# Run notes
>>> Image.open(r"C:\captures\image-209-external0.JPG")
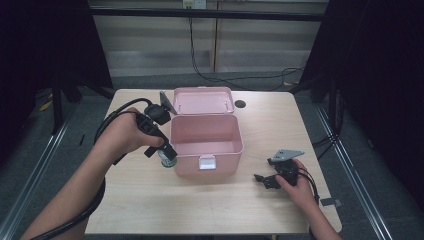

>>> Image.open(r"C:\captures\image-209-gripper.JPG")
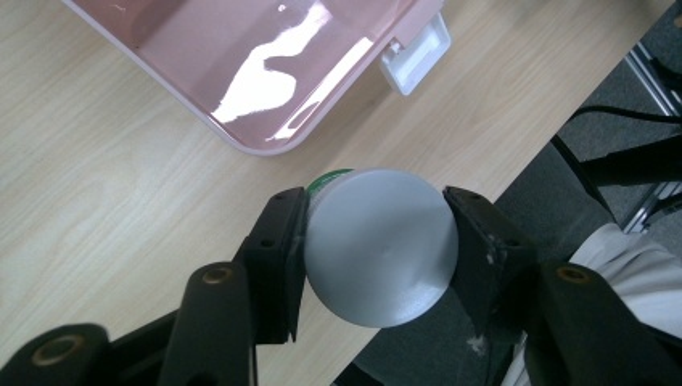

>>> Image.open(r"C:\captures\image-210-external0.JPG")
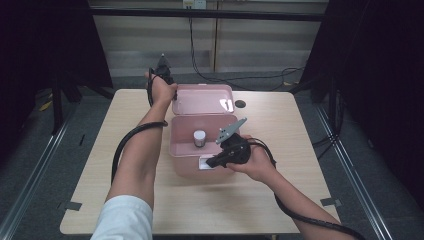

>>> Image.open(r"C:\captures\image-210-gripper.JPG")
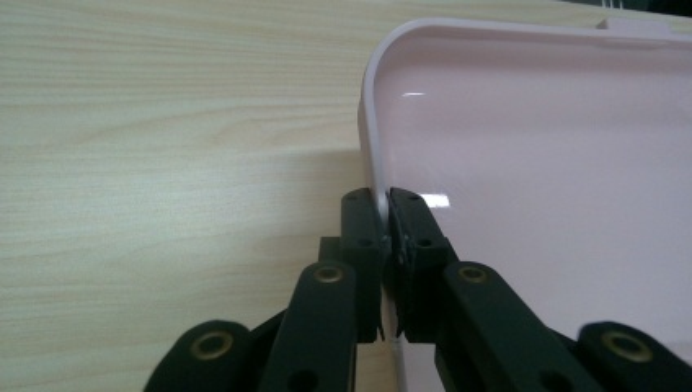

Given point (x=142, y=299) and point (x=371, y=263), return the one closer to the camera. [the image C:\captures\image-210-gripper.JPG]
point (x=371, y=263)
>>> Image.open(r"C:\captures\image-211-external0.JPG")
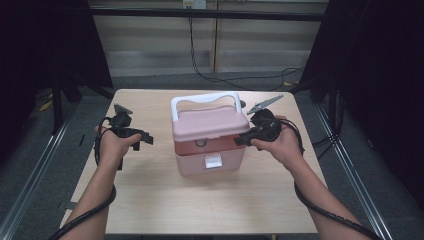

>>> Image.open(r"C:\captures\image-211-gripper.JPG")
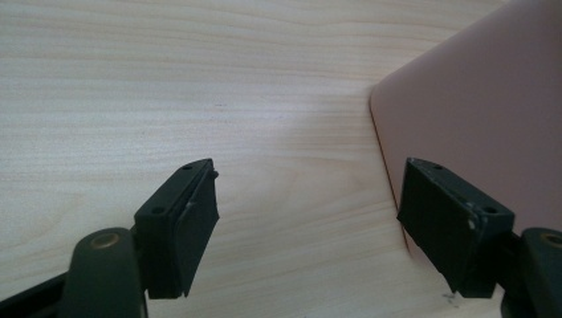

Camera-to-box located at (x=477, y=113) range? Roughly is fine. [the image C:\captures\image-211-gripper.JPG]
137mm
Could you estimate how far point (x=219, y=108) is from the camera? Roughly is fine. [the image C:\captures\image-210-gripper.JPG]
201mm
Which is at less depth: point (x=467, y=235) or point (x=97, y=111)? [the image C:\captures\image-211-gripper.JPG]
point (x=467, y=235)
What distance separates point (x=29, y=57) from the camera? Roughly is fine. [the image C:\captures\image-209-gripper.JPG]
245mm
